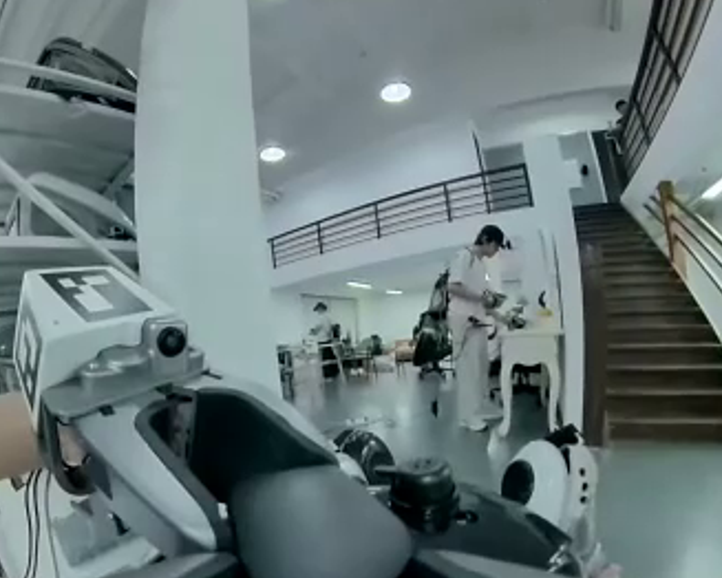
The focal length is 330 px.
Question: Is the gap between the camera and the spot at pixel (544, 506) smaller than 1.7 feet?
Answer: No

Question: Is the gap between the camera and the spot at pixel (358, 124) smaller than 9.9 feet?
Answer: No

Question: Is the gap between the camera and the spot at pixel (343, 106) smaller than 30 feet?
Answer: Yes

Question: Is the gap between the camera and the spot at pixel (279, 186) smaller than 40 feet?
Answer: Yes

